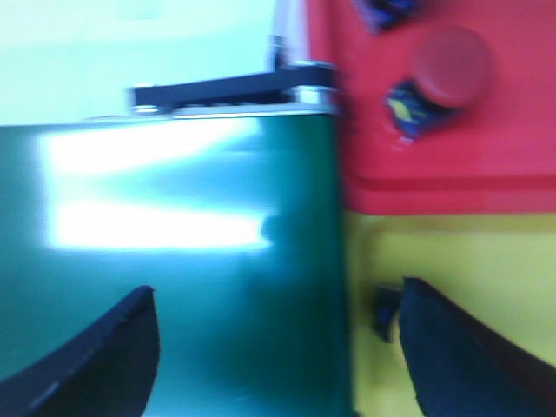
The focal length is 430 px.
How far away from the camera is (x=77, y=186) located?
0.713 ft

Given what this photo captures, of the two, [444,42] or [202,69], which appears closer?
[444,42]

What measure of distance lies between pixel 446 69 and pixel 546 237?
14.1cm

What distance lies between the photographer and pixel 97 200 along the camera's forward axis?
217 millimetres

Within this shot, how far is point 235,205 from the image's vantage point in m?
0.213

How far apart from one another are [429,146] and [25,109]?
27.4 centimetres

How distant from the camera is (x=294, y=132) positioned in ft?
0.700

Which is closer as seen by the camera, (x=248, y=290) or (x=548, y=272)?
(x=248, y=290)

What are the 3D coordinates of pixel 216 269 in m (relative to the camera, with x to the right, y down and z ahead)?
(-0.029, 0.035, 0.212)

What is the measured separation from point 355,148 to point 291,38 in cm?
8.5

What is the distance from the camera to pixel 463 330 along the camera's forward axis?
0.280 feet

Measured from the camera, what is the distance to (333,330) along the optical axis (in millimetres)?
207

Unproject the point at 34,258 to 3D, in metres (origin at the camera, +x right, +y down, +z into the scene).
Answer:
(-0.121, 0.030, 0.217)

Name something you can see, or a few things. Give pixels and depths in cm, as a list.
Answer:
- red button (439, 77): 20.4 cm
- yellow tray (469, 252): 27.4 cm
- red tray (486, 166): 27.6 cm

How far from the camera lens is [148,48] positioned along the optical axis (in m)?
0.296

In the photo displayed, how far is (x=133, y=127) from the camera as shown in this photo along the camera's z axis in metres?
0.217

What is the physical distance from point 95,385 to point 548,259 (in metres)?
0.280

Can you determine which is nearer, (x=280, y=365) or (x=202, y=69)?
(x=280, y=365)
